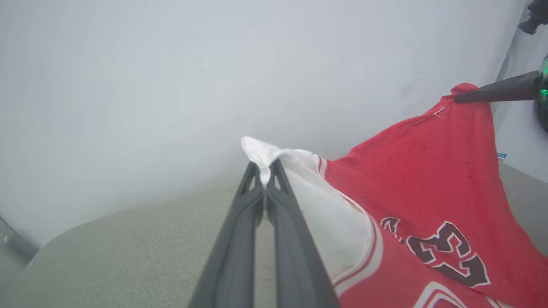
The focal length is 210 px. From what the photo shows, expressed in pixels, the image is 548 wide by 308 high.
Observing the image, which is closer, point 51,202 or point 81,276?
point 81,276

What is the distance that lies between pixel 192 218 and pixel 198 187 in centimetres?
28.7

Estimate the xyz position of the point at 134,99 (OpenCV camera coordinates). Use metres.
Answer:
(-0.356, -0.122, 0.528)

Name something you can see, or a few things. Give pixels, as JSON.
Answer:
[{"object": "white sleeve", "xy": [263, 156]}, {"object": "garment", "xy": [428, 171]}]

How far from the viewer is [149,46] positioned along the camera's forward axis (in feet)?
1.601

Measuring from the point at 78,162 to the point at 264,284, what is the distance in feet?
1.996

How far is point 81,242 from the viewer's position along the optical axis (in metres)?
0.397

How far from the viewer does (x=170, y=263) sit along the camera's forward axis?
335mm

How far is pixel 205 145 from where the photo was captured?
0.640m

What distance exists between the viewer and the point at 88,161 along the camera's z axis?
56.7cm

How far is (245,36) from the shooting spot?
0.534 meters

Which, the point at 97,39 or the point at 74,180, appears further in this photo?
the point at 74,180

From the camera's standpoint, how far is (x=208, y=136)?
2.066ft

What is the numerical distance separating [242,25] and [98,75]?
0.366 metres

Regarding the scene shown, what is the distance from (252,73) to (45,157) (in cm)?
60.1

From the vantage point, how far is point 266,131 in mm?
674

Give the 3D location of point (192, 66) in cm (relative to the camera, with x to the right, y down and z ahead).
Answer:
(-20.7, -20.5, 53.2)
